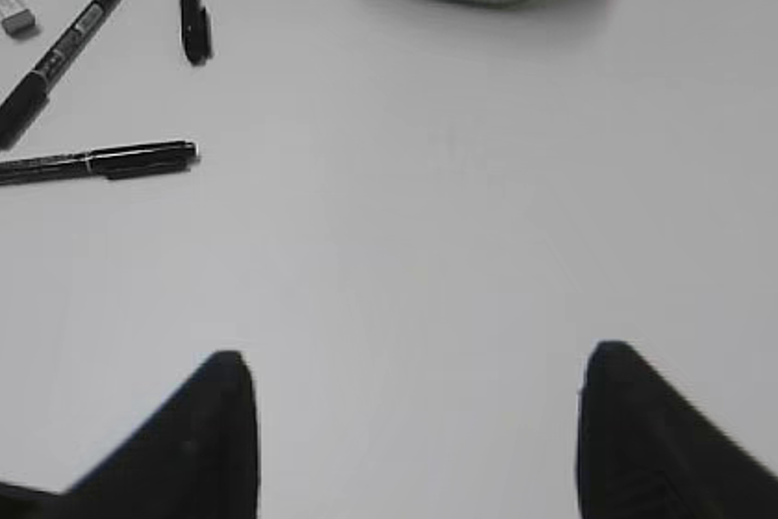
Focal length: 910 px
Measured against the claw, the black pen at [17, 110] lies left.
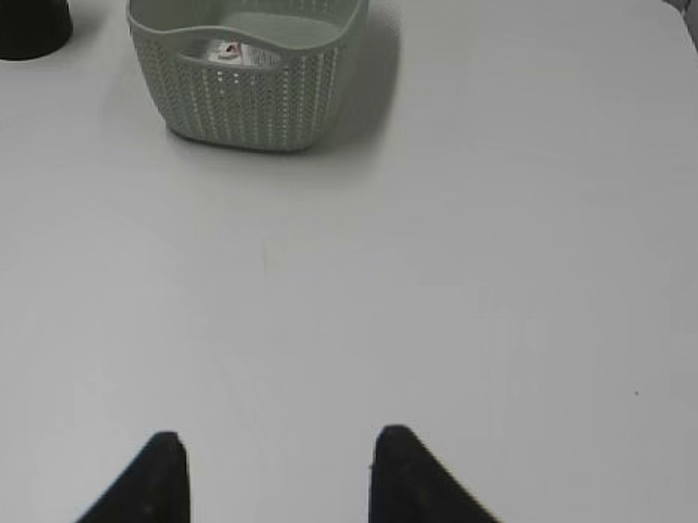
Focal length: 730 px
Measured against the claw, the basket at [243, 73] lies left.
